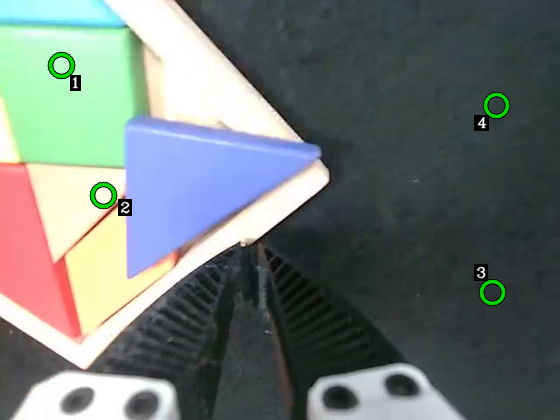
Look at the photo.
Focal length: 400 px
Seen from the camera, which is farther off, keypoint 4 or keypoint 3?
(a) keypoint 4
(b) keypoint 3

b

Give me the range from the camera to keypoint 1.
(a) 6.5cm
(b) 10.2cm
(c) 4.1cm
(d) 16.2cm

b

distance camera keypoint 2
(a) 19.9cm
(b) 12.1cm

b

